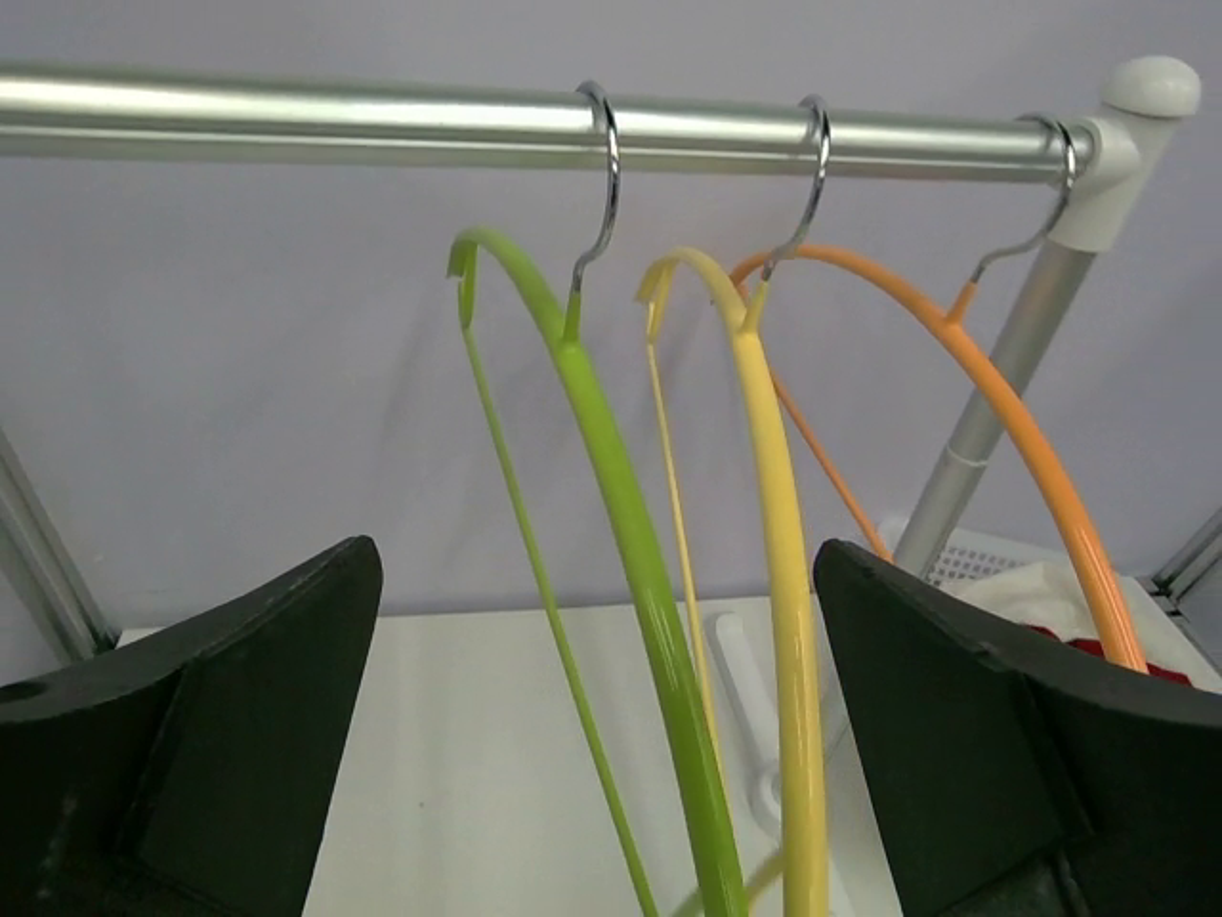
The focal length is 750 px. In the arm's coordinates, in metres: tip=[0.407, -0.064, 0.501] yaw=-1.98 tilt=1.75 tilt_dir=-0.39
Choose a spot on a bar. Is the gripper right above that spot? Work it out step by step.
Bar: pixel (62, 113)
Where the gripper would land: below the image
Gap right in the image ≈ -0.129 m
Gap up in the image ≈ 0.074 m
Image right, in the arm's axes = (cos(yaw), sin(yaw)) = (cos(-1.98), sin(-1.98)) = (-0.398, -0.917)
Image up, in the arm's axes = (-sin(yaw), cos(yaw)) = (0.917, -0.398)
Move = gap right · image right + gap up · image up = -0.129 · (-0.398, -0.917) + 0.074 · (0.917, -0.398) = (0.119, 0.089) m
Goal = tip + move = (0.407, -0.064) + (0.119, 0.089) = (0.526, 0.025) m
Distance to move = √(0.119² + 0.089²) = 0.149 m
Lined up (within 0.02 m)? 0.149 ≥ 0.02, so no
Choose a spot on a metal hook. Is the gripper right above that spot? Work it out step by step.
Metal hook: pixel (1054, 125)
Where the gripper would land: below the image
Gap right in the image ≈ 0.148 m
Gap up in the image ≈ 0.170 m
Image right, in the arm's axes = (cos(yaw), sin(yaw)) = (cos(-1.98), sin(-1.98)) = (-0.398, -0.917)
Image up, in the arm's axes = (-sin(yaw), cos(yaw)) = (0.917, -0.398)
Move = gap right · image right + gap up · image up = 0.148 · (-0.398, -0.917) + 0.170 · (0.917, -0.398) = (0.097, -0.203) m
Goal = tip + move = (0.407, -0.064) + (0.097, -0.203) = (0.504, -0.267) m
Distance to move = √(0.097² + (-0.203)²) = 0.225 m
Lined up (within 0.02 m)? 0.225 ≥ 0.02, so no
